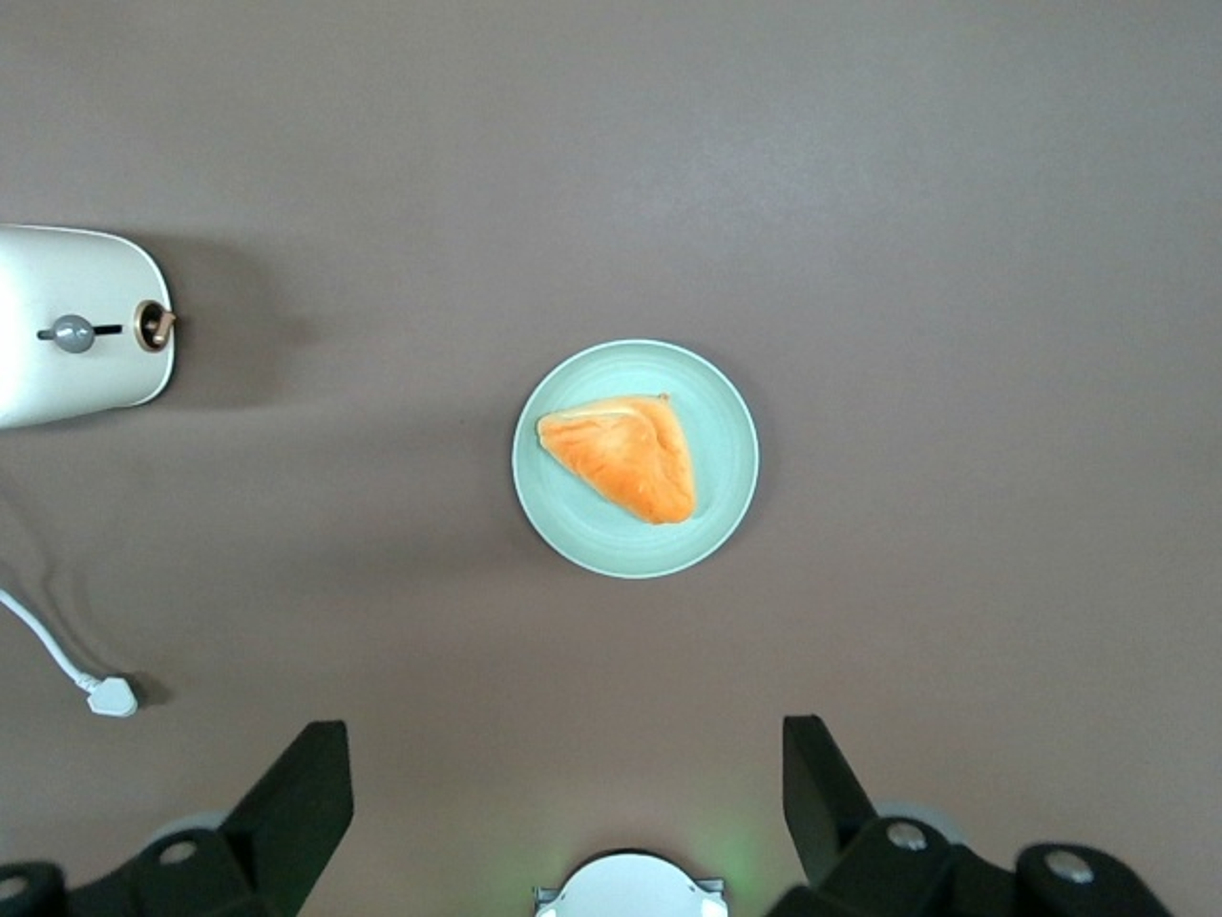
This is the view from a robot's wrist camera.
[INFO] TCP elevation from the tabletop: 0.46 m.
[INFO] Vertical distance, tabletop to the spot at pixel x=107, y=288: 0.08 m.
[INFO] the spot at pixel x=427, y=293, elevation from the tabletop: 0.00 m.
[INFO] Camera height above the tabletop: 0.60 m.
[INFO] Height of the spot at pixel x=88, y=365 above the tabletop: 0.11 m.
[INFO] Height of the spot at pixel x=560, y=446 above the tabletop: 0.04 m.
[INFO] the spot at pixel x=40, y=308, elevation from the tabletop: 0.14 m.
